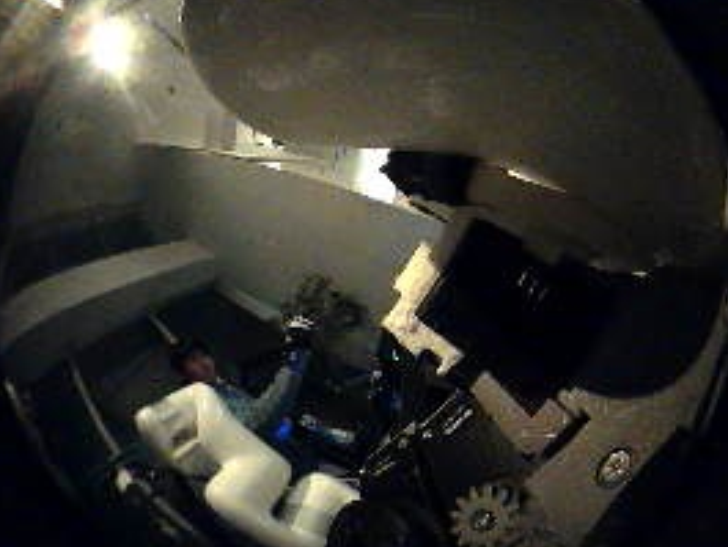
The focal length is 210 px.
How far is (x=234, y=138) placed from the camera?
1.808 meters

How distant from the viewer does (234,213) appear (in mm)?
2127

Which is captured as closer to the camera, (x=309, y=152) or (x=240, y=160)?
(x=240, y=160)

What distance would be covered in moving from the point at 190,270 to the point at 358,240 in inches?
88.93

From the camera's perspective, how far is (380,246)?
1874 millimetres

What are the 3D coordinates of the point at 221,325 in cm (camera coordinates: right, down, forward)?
(-175.2, 66.1, 220.7)

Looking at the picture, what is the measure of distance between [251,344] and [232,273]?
103.4 cm

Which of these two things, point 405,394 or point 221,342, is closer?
point 405,394

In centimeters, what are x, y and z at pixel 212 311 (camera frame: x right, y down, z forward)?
(-195.7, 52.0, 230.5)

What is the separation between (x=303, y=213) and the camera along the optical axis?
75.56 inches

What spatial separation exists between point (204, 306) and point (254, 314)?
2.256ft

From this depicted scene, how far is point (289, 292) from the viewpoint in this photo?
2406 millimetres

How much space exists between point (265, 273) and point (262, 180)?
1102 millimetres

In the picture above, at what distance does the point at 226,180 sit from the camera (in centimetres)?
196.6

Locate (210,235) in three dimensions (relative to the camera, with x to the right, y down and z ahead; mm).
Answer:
(-2098, -502, 2389)

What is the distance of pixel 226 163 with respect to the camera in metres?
1.877

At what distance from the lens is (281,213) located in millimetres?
1979

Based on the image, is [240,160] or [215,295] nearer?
[240,160]

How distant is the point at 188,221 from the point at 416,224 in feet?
10.317

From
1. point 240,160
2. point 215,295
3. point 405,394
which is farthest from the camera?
point 215,295

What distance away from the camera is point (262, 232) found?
2142 millimetres

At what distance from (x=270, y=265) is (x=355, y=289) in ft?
3.469

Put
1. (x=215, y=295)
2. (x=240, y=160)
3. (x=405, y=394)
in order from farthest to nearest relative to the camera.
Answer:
(x=215, y=295)
(x=240, y=160)
(x=405, y=394)
